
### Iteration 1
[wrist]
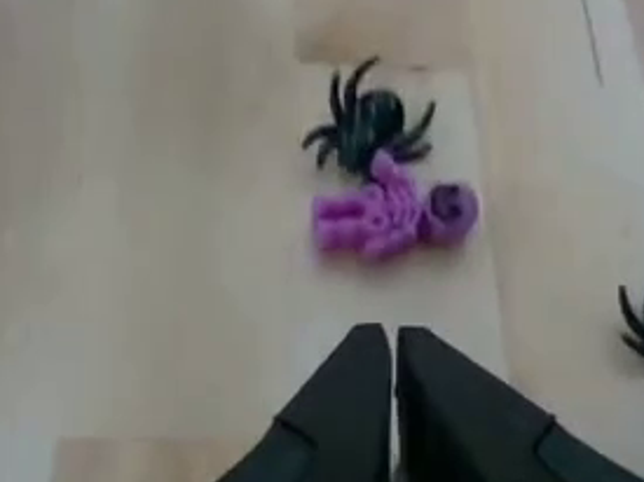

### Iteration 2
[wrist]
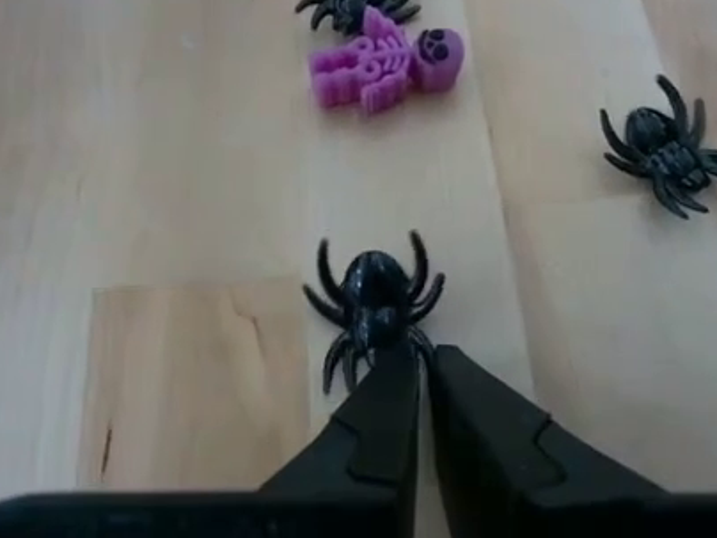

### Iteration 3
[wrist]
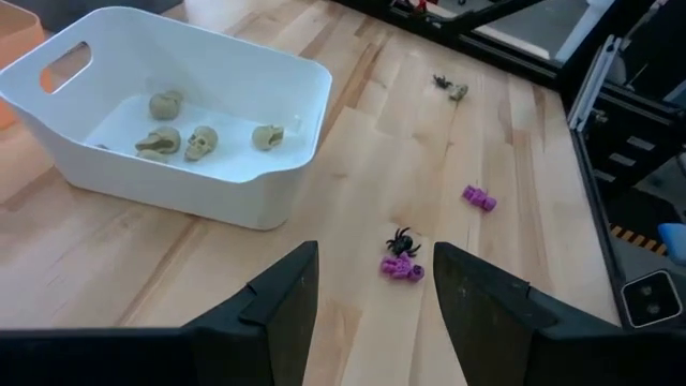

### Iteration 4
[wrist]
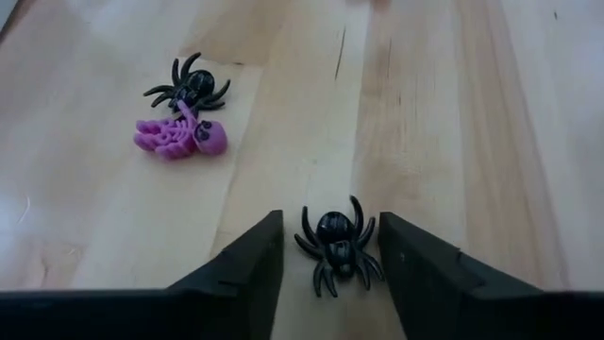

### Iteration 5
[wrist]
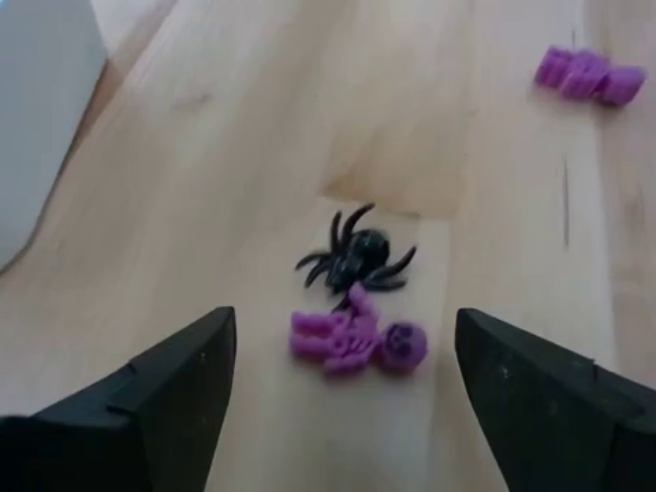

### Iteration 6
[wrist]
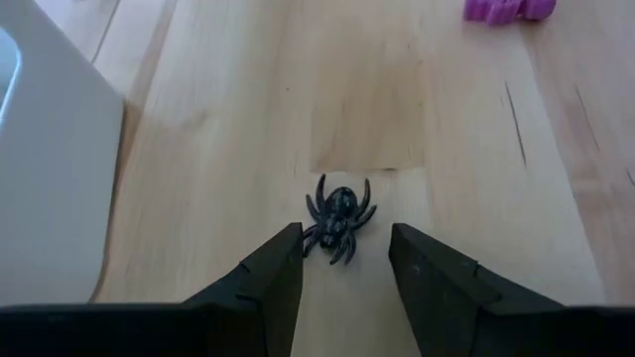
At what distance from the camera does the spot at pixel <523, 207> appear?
Estimated at 106 mm.
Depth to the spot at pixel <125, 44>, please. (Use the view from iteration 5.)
I'd say 180 mm.
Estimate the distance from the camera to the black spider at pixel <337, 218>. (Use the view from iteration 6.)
I'd estimate 114 mm.
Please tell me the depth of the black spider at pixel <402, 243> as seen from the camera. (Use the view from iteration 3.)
I'd estimate 297 mm.
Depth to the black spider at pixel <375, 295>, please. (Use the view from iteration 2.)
Around 112 mm.
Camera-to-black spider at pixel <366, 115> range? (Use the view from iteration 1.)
Roughly 175 mm.
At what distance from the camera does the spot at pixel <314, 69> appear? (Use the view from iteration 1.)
Around 186 mm.
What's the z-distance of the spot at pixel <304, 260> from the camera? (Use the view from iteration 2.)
119 mm or so.
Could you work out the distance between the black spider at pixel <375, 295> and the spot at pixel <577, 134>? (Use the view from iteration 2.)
Straight line: 61 mm.
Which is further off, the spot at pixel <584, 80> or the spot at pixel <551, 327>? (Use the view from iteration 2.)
I'd go with the spot at pixel <584, 80>.
